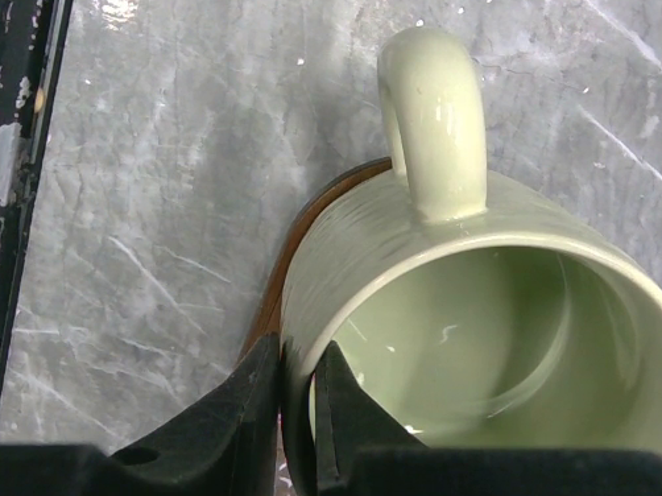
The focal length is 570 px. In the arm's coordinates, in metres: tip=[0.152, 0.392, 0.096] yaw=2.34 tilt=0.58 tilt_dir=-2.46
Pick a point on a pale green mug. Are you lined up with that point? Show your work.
Pale green mug: pixel (504, 298)
Going straight down, the gripper lands at: (295, 270)
Gap right in the image ≈ 0.067 m
Gap up in the image ≈ 0.003 m
Image right, in the arm's axes = (cos(yaw), sin(yaw)) = (cos(2.34), sin(2.34)) = (-0.696, 0.718)
Image up, in the arm's axes = (-sin(yaw), cos(yaw)) = (-0.718, -0.696)
Move = gap right * image right + gap up * image up = 0.067 * (-0.696, 0.718) + 0.003 * (-0.718, -0.696) = (-0.049, 0.046) m
Target = tip + move = (0.152, 0.392) + (-0.049, 0.046) = (0.103, 0.438) m
Length of the move = sqrt((-0.049)^2 + 0.046^2) = 0.067 m
Lined up (within 0.02 m)? 0.067 >= 0.02, so no
